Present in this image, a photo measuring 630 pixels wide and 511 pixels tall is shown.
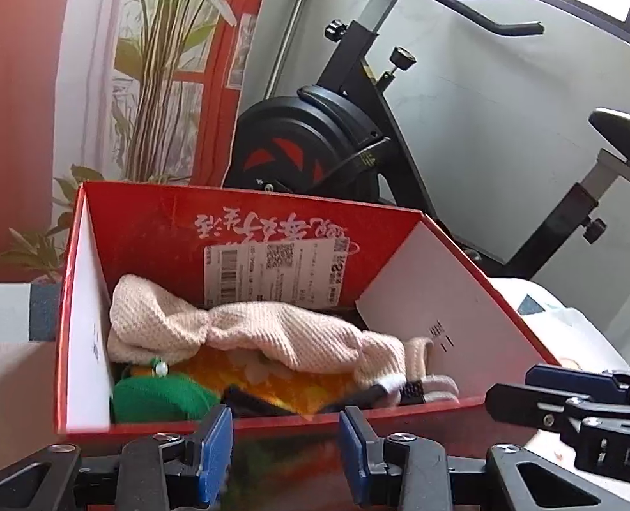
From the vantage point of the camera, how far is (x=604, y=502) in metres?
0.06

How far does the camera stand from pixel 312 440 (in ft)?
0.66

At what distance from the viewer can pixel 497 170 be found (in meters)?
1.15

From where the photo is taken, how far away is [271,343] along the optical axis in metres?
0.34

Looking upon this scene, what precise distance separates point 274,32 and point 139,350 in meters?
1.23

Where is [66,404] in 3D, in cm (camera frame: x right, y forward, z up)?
(-9.9, 16.5, -5.8)

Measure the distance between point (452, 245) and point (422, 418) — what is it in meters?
0.22

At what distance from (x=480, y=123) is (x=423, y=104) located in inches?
6.73

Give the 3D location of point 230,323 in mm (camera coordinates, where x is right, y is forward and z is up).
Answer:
(-61, 343, -49)

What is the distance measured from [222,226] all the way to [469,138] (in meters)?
0.98

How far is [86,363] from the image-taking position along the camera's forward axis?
22.3 cm

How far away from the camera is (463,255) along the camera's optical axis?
0.40 metres

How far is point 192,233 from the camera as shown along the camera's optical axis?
1.237 feet

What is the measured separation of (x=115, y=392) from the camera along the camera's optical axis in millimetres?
269

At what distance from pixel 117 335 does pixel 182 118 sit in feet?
1.90

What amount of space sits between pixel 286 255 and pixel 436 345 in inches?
5.92

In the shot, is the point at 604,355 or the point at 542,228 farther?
the point at 542,228

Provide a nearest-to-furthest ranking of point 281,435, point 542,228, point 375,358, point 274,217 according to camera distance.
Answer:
point 281,435 < point 375,358 < point 274,217 < point 542,228

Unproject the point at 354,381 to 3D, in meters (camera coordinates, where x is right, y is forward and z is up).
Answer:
(0.031, 0.362, -0.097)

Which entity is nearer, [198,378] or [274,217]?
[198,378]

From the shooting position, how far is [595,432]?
0.505ft

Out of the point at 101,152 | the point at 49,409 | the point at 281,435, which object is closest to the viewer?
the point at 281,435

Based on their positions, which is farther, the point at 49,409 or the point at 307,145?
the point at 307,145
